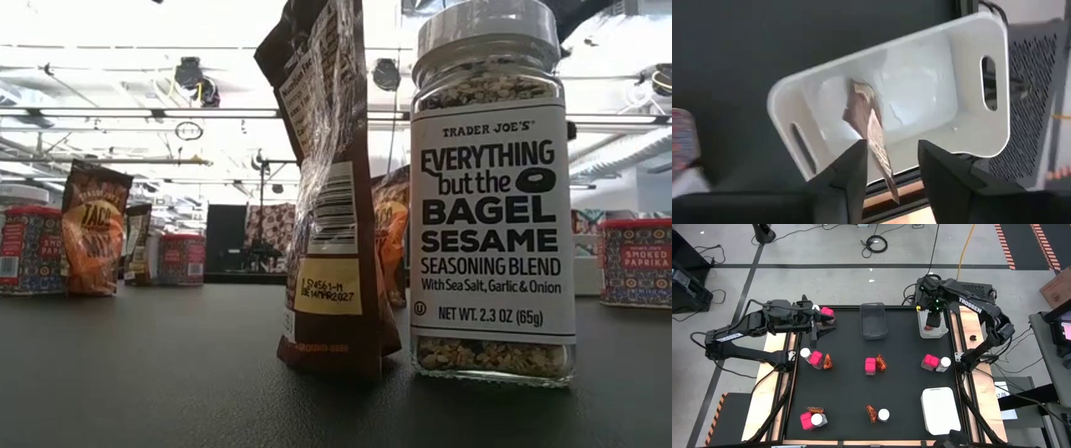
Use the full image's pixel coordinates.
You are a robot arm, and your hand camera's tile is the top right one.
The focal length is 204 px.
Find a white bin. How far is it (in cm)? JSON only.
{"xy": [965, 140], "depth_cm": 23.2}
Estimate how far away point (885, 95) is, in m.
0.247
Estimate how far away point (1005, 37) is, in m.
0.159
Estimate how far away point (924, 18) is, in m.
0.222
